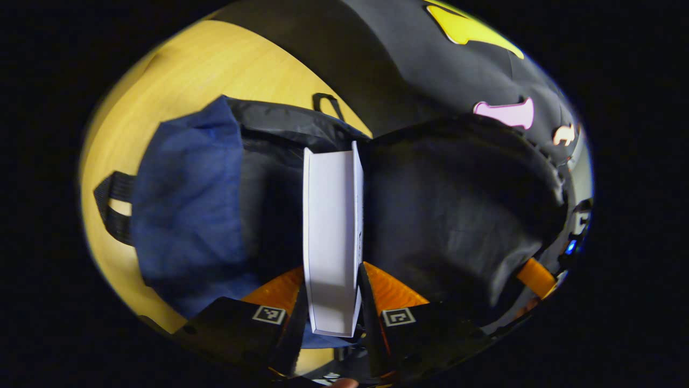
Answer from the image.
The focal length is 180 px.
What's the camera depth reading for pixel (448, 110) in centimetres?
35.4
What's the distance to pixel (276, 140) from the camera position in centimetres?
16.4
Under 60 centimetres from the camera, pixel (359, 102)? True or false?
true
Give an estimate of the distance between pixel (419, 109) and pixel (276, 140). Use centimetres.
42.1
